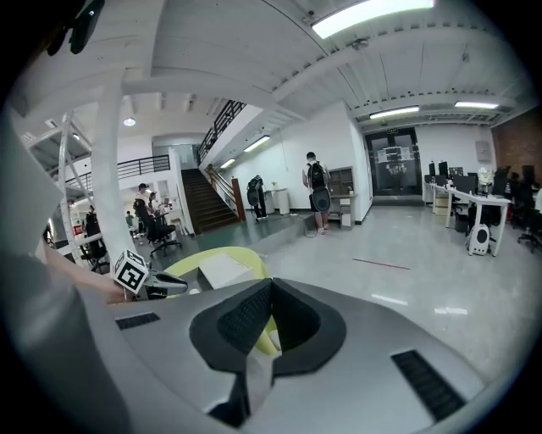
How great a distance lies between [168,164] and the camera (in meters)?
5.46

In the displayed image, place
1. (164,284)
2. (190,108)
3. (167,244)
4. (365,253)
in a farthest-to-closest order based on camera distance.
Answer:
(190,108), (167,244), (365,253), (164,284)

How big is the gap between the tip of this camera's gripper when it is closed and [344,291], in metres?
1.42

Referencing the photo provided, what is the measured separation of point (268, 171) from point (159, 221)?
11.424 feet

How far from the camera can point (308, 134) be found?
2913 mm

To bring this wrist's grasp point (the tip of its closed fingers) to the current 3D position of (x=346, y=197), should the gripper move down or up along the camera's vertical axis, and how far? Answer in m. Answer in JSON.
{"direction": "up", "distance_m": 0.433}

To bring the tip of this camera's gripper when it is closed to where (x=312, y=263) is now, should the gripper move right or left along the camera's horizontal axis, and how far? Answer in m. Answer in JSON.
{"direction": "right", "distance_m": 0.553}

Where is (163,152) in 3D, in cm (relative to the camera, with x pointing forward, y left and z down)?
(548.2, 622.3, -358.0)

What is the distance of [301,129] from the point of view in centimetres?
301.3

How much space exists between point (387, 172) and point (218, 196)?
6364mm

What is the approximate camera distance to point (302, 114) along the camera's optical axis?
8.392 feet

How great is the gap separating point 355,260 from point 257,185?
9.270 ft

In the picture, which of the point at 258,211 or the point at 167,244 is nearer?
the point at 167,244

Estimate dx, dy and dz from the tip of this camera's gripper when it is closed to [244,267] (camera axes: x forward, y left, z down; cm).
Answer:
(32.9, 9.6, 13.4)

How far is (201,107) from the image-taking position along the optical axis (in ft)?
17.76

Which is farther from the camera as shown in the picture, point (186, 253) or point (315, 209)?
point (315, 209)

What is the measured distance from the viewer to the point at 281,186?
404.3 centimetres

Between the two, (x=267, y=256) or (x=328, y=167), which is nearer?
(x=267, y=256)

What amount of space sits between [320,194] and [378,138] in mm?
4044

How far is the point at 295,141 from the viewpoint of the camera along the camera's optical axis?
3257 millimetres

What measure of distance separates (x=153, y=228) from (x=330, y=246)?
3236mm

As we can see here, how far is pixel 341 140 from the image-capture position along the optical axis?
2.41 meters

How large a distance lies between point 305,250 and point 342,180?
1751mm

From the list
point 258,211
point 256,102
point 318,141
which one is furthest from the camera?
point 258,211

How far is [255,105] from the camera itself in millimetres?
1917

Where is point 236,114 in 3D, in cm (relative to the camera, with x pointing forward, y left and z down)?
(296.4, 101.3, -280.3)

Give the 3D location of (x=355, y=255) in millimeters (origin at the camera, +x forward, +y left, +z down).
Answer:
(1608, -1176, 575)
